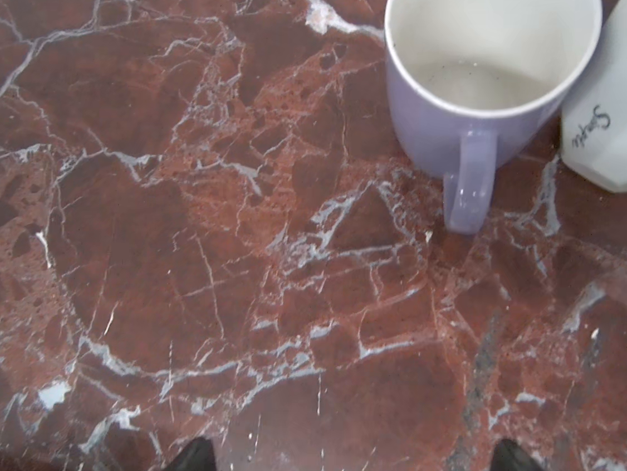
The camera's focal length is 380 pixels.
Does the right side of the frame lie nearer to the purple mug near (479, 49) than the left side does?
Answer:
yes
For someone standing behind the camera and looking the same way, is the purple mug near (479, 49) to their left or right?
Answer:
right
